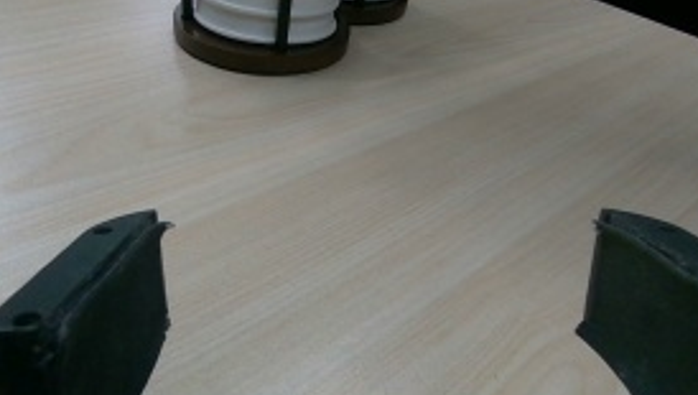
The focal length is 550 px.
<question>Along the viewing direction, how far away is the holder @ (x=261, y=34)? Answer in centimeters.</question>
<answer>The holder @ (x=261, y=34) sits about 29.8 centimeters away.</answer>
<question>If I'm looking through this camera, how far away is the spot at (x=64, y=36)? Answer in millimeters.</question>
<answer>Estimated at 310 millimeters.</answer>
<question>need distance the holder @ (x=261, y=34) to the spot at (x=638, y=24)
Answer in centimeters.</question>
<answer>approx 33.9 centimeters</answer>
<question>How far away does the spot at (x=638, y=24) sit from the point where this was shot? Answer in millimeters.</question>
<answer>Somewhere near 466 millimeters.</answer>
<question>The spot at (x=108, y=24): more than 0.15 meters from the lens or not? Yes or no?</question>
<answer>yes</answer>
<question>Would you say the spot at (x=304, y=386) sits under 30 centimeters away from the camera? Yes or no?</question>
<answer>yes</answer>
